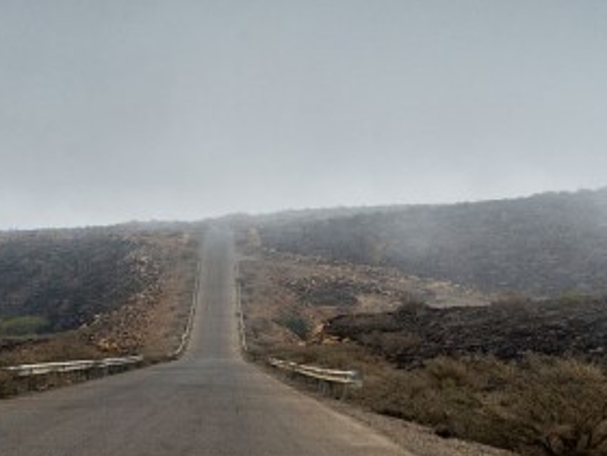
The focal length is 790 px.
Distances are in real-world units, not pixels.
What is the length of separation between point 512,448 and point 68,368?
18186 millimetres

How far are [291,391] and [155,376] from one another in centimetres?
585

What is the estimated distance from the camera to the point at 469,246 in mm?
77966

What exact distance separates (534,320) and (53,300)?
155ft

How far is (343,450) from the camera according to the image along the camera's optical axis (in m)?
12.2

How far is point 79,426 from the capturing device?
1336 centimetres

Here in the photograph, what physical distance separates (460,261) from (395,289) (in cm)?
1028

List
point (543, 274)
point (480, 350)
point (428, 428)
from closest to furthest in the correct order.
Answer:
point (428, 428) < point (480, 350) < point (543, 274)

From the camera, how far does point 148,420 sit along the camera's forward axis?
48.1 ft

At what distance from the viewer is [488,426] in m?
15.3

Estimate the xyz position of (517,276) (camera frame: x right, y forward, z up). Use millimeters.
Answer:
(17208, 65820, -3924)

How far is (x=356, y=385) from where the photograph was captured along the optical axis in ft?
81.7

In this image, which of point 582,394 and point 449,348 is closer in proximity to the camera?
point 582,394

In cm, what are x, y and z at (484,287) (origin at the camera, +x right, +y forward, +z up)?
(1447, 6523, -478)

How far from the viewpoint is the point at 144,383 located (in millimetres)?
25459

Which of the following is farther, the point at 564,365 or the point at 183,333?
the point at 183,333

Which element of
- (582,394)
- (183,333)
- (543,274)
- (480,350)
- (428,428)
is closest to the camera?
(582,394)

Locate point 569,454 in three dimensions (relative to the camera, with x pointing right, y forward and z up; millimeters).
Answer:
(4018, 12575, -3444)

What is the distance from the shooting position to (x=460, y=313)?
4000cm

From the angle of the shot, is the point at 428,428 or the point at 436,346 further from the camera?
the point at 436,346

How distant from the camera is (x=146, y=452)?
1050cm

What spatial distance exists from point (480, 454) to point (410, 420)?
595cm

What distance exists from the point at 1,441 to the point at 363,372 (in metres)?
18.3
